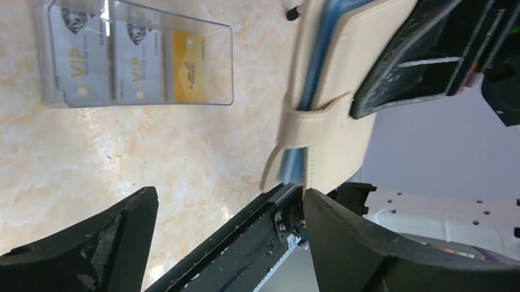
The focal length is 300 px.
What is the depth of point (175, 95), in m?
0.37
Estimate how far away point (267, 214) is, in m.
0.56
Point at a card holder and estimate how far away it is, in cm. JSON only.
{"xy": [322, 130], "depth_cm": 14.5}
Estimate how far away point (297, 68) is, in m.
0.12
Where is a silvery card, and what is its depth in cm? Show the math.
Position in the image: (78, 28)
Endpoints: (78, 11), (81, 106)
Apparent size = √((81 − 78)² + (106 − 11)²) = 95 px
Physical size ≈ 8.9 cm
Distance from the camera = focal length × physical size ÷ apparent size = 300 × 8.9 ÷ 95 = 28.1 cm
